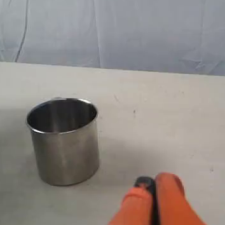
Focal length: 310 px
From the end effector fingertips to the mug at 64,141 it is 26.0 centimeters.
